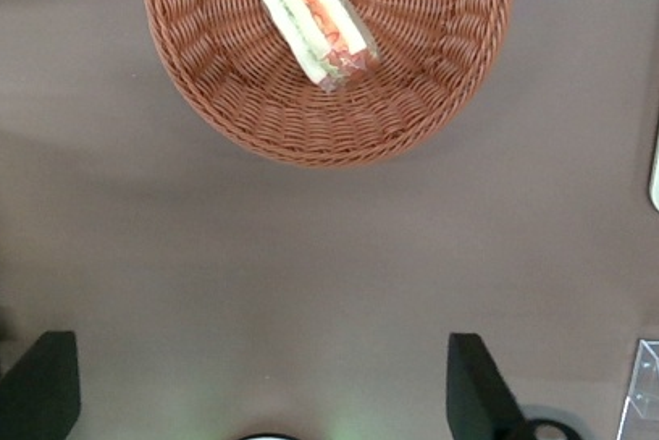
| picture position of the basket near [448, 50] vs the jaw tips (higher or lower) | higher |
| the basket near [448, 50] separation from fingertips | 42 centimeters |
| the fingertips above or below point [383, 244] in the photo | below |
